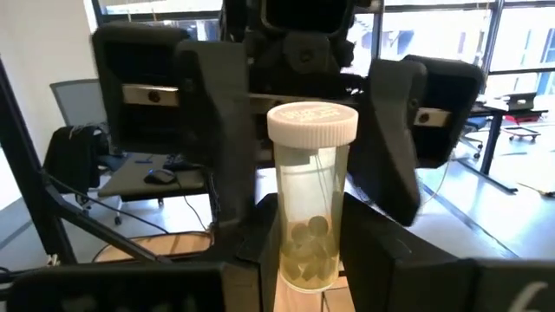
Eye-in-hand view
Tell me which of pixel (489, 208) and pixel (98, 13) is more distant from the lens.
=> Pixel (98, 13) is more distant.
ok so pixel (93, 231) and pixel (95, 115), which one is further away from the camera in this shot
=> That would be pixel (95, 115).
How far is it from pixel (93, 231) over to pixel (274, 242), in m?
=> The distance is about 0.65 metres.
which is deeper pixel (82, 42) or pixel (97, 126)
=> Pixel (82, 42) is more distant.
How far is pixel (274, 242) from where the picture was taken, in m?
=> Roughly 0.08 metres from the viewpoint.
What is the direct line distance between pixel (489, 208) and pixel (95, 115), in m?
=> Around 3.40 metres.
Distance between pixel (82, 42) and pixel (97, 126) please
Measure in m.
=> Just about 1.33 metres.
